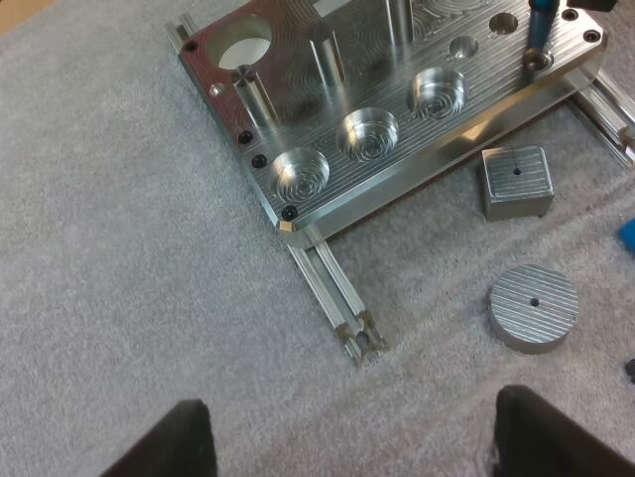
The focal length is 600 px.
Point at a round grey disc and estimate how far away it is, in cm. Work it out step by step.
Position in the image: (534, 300)
Endpoints: (534, 265), (534, 353)
Apparent size = 353 - 265 = 88 px
Real size: about 5.3 cm
Distance = focal length * real size / apparent size = 600 * 5.3 / 88 = 36.1 cm
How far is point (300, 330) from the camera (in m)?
0.413
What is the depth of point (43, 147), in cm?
51.9
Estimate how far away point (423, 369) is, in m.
0.387
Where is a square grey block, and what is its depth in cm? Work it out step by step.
Position in the image: (517, 184)
Endpoints: (513, 148), (520, 215)
Apparent size = sqrt((520 - 513)^2 + (215 - 148)^2) = 67 px
Real size: about 4.5 cm
Distance = focal length * real size / apparent size = 600 * 4.5 / 67 = 40.3 cm
